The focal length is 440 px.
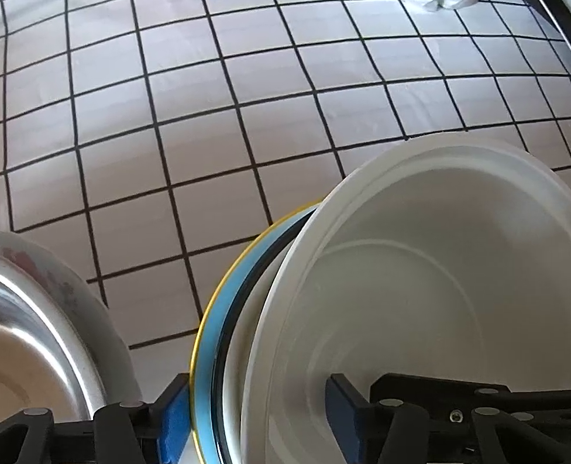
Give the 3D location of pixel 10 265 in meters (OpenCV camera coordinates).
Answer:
(-0.112, 0.011, 0.154)

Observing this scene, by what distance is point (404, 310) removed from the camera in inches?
6.38

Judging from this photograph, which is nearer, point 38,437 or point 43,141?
point 38,437

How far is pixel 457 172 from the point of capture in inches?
5.05

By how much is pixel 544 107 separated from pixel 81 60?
335mm

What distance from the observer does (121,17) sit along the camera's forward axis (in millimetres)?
259

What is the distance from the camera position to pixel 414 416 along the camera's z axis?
9.1 centimetres

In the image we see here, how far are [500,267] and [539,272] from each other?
1.6 centimetres

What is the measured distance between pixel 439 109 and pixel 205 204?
164mm

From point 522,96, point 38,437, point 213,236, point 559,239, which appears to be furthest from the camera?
point 522,96

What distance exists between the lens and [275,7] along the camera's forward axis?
276 millimetres

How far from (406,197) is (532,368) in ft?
0.293

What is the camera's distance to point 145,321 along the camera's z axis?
21.4 cm

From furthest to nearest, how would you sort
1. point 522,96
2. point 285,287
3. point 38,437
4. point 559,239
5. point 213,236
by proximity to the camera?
point 522,96 → point 213,236 → point 559,239 → point 285,287 → point 38,437

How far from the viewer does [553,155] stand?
0.280 m

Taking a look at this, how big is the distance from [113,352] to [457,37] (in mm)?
312

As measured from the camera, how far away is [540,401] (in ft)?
0.368

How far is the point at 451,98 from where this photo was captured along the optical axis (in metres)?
0.275

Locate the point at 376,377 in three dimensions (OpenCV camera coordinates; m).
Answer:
(0.035, 0.054, 0.156)

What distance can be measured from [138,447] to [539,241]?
0.459ft

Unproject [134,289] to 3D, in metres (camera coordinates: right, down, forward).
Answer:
(-0.079, 0.029, 0.217)

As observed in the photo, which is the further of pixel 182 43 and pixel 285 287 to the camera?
pixel 182 43

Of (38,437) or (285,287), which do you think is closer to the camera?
(38,437)
